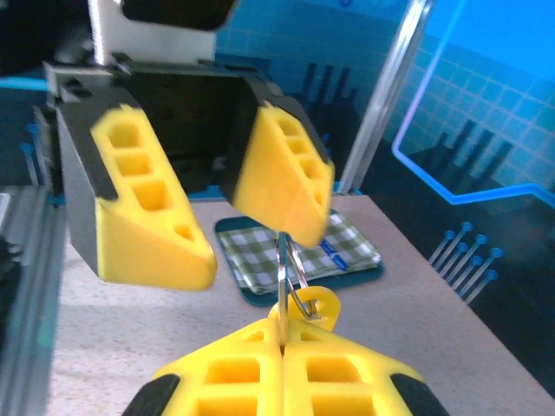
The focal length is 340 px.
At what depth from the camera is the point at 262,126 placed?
15.2 cm

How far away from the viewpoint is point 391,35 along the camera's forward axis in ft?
2.452

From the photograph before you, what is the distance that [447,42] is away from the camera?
68.5 centimetres

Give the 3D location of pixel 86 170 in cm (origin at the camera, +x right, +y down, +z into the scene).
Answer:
(-5.3, -1.1, 9.3)

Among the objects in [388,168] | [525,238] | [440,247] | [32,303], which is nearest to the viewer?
[32,303]

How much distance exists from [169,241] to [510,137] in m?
0.672

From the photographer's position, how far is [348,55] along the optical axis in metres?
0.740

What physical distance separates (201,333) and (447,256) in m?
0.519

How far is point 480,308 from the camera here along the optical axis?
644 millimetres

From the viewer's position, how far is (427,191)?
751 mm

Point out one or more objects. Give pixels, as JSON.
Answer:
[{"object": "green checked cloth", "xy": [303, 251]}, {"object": "small grey metal key", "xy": [282, 264]}]

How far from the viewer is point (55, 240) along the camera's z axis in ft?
1.909

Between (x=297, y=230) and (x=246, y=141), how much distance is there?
0.050 metres

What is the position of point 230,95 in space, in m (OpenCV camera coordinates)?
(-0.023, -0.054, 0.159)

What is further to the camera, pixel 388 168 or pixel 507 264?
pixel 388 168

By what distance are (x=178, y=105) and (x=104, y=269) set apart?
0.077 metres

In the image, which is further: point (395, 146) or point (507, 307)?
point (395, 146)

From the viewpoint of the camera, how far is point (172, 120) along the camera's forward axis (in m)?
0.149
